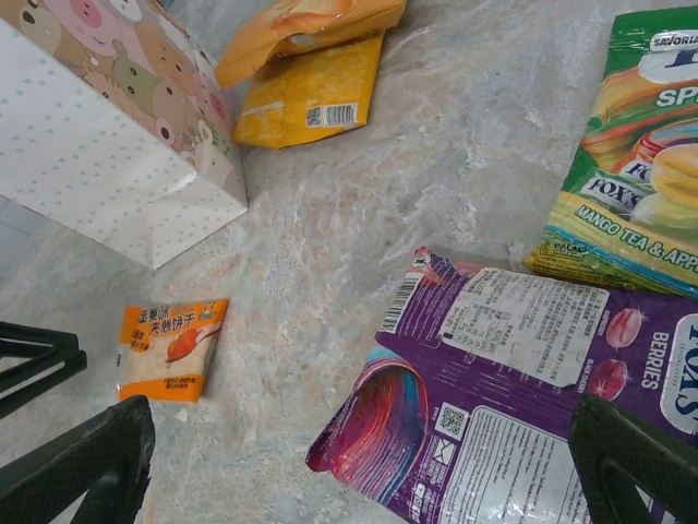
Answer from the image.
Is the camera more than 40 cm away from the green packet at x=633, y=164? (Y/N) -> N
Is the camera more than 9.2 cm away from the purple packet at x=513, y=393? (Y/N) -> Y
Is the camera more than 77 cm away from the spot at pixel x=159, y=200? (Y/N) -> N
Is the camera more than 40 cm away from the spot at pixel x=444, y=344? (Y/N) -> N
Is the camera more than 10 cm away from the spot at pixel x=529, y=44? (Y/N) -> Y
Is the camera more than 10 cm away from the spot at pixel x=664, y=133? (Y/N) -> Y
